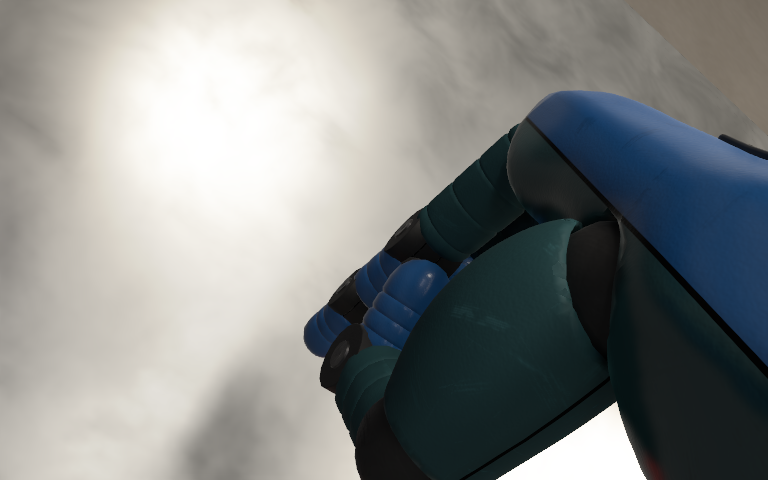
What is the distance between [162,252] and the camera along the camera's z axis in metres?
0.23

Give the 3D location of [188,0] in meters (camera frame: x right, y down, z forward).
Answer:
(-0.092, -0.113, 0.283)

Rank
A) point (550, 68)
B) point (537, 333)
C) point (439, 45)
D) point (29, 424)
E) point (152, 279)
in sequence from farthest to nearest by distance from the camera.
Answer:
point (550, 68)
point (439, 45)
point (152, 279)
point (29, 424)
point (537, 333)

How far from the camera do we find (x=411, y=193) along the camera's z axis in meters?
0.31

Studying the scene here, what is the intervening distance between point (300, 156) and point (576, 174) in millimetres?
197

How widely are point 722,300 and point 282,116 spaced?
24.6 cm

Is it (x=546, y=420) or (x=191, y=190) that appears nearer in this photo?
(x=546, y=420)

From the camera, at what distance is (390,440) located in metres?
0.10

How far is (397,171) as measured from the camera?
0.31 m

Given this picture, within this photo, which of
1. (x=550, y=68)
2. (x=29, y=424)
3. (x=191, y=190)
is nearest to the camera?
(x=29, y=424)

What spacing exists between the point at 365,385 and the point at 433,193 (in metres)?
0.20

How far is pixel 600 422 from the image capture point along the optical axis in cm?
31.2

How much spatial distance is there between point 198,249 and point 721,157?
198 millimetres

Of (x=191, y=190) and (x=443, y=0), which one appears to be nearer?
(x=191, y=190)

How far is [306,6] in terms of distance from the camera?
1.050 feet

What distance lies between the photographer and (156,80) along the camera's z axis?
0.847ft

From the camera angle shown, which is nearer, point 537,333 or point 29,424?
point 537,333

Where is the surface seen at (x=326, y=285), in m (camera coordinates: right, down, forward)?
(-0.025, 0.020, 0.262)

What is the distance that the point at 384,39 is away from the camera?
0.34 metres

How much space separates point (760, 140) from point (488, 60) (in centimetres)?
31.7

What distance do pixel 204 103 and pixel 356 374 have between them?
18.2 cm

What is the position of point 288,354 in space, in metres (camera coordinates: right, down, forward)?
(-0.038, 0.046, 0.241)

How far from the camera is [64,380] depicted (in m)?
0.20
